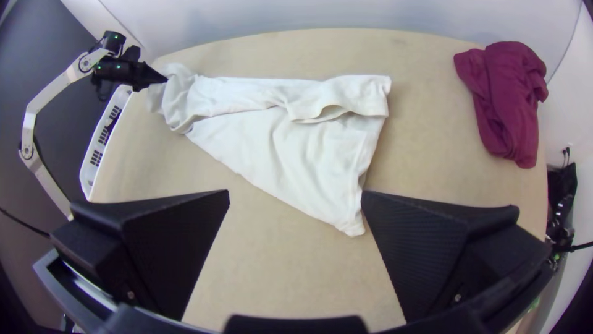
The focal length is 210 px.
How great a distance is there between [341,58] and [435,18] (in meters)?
0.32

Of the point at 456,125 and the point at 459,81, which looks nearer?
the point at 456,125

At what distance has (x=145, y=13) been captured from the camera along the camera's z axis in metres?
0.63

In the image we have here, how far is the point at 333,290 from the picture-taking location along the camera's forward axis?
0.22 meters

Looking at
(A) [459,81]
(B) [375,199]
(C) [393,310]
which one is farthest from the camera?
(A) [459,81]

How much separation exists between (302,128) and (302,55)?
0.636 ft

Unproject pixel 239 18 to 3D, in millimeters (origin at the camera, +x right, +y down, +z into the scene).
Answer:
(-193, -410, 606)

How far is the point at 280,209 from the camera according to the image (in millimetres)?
290

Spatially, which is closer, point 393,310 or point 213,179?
point 393,310

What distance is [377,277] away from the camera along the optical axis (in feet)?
0.69

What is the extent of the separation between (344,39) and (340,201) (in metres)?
0.32

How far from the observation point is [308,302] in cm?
22.1

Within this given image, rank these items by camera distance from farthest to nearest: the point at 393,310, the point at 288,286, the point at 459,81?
the point at 459,81, the point at 288,286, the point at 393,310

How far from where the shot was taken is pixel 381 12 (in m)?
0.45

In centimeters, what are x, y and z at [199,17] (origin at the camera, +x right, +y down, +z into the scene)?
(-36.1, -46.0, 63.0)

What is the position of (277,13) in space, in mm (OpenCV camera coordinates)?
(-58, -388, 556)

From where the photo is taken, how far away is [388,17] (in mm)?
452

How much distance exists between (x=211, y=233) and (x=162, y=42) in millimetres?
1109

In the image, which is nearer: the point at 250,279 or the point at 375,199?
the point at 375,199

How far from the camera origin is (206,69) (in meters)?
0.51

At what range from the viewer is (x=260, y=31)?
0.64 meters

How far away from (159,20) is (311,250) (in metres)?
1.00

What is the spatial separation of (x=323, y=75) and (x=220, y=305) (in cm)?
43.4
